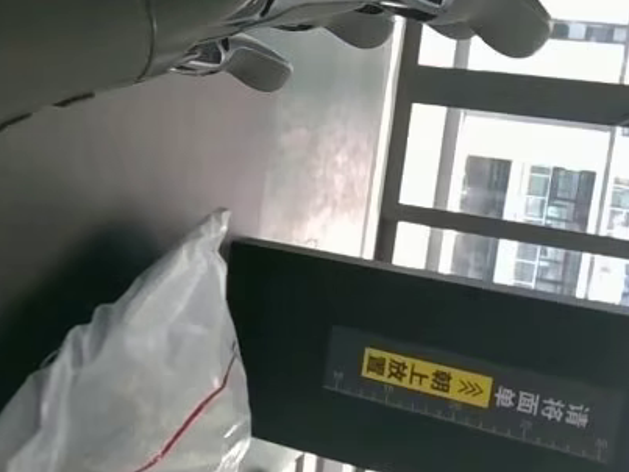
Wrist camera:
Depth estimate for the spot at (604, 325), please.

37.6 cm

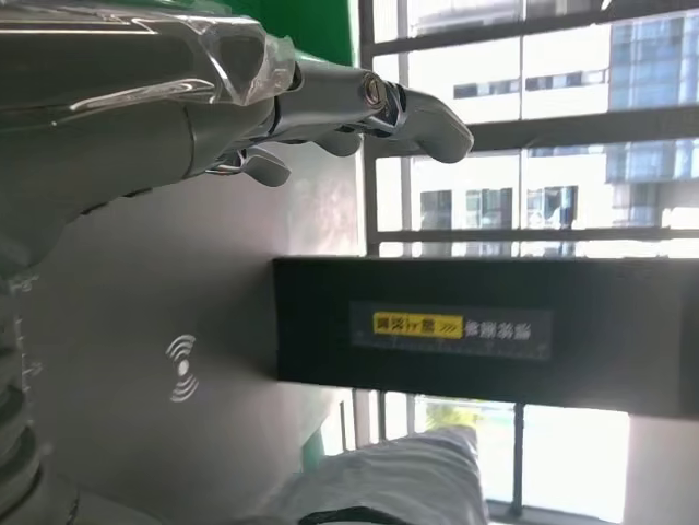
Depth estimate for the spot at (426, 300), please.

43.0 cm

